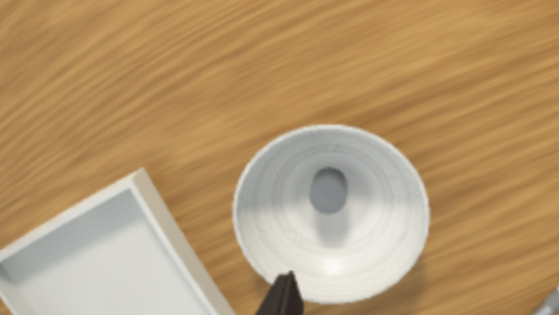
Compute the norm of the vector from the bowl seen at x=332, y=242 to the battery seen at x=551, y=303. They're about 229mm apart.
am i right that pixel x=498, y=117 is further from camera than the tray seen at x=121, y=309 No.
please estimate depth for pixel x=235, y=68 Looks like 410mm.
the depth at pixel x=496, y=151? That's 399mm.
Let me know the depth of the bowl seen at x=332, y=242. The bowl seen at x=332, y=242 sits about 443mm away.
